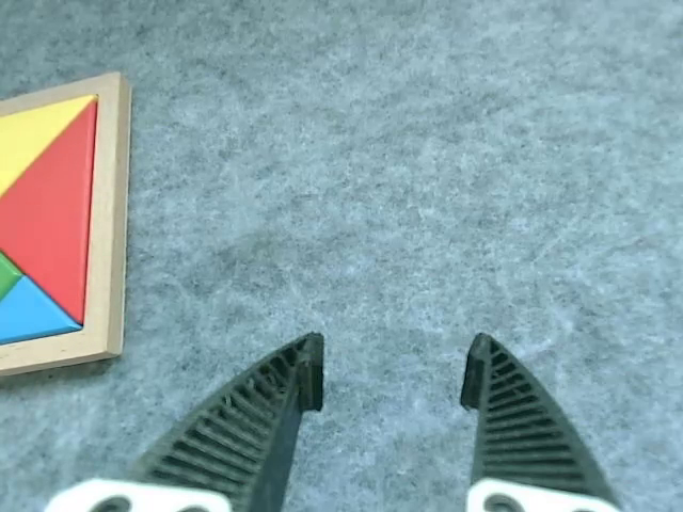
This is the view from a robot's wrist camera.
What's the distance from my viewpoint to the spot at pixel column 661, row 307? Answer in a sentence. Along the camera's viewing axis, the spot at pixel column 661, row 307 is 14.2 cm out.
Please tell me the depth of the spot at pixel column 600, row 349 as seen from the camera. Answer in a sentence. As far as I can tell, the spot at pixel column 600, row 349 is 14.1 cm from the camera.
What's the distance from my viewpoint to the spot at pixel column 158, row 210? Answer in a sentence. The spot at pixel column 158, row 210 is at a depth of 18.6 cm.
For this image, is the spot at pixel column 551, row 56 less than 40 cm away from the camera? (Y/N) Y.
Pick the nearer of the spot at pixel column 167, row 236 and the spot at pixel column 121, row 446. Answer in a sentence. Between the spot at pixel column 121, row 446 and the spot at pixel column 167, row 236, the nearer to the camera turns out to be the spot at pixel column 121, row 446.
